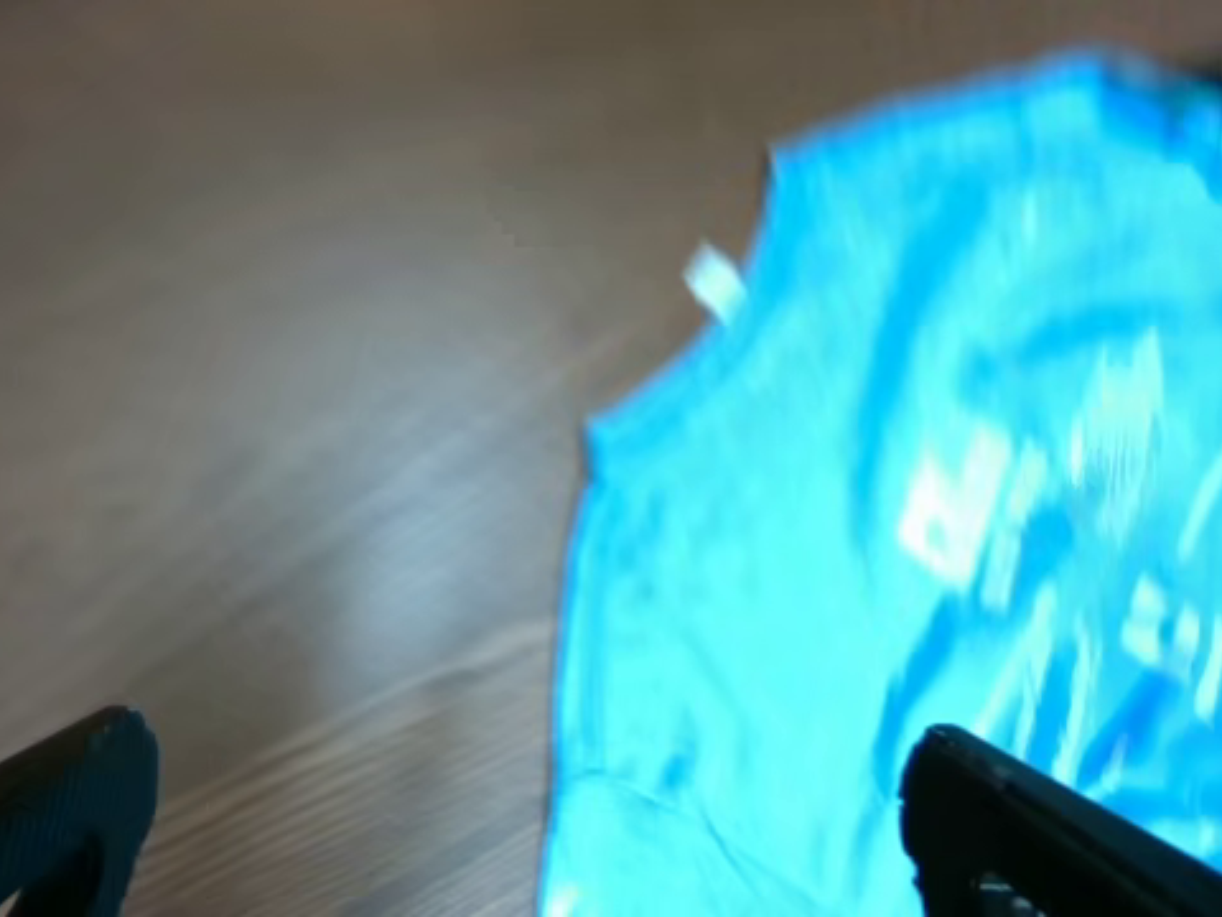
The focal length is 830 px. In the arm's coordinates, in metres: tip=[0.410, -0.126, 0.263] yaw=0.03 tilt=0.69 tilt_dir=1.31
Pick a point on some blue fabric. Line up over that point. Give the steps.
Blue fabric: pixel (958, 485)
Spot straight below the gripper: (387, 658)
Error right in the picture: about 0.299 m
Error up in the picture: about 0.089 m
Picture right, in the arm's axes = (cos(yaw), sin(yaw)) = (cos(0.03), sin(0.03)) = (1.000, 0.030)
Picture up, in the arm's axes = (-sin(yaw), cos(yaw)) = (-0.030, 1.000)
Move = error right * picture right + error up * picture up = 0.299 * (1.000, 0.030) + 0.089 * (-0.030, 1.000) = (0.296, 0.098) m
Goal = tip + move = (0.410, -0.126) + (0.296, 0.098) = (0.706, -0.028) m
Length of the move = sqrt(0.296^2 + 0.098^2) = 0.312 m
Already lined up (within 0.02 m)? 0.312 >= 0.02, so no
